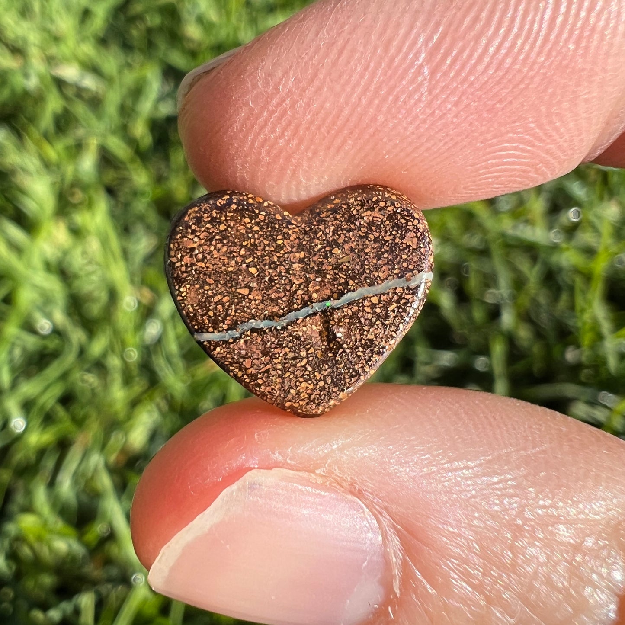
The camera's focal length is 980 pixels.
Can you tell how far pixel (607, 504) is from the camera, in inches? It's 2 inches away.
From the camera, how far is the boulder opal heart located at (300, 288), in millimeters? The camera is 58 millimeters from the boulder opal heart located at (300, 288).
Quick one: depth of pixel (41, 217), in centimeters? 8 centimeters or so.
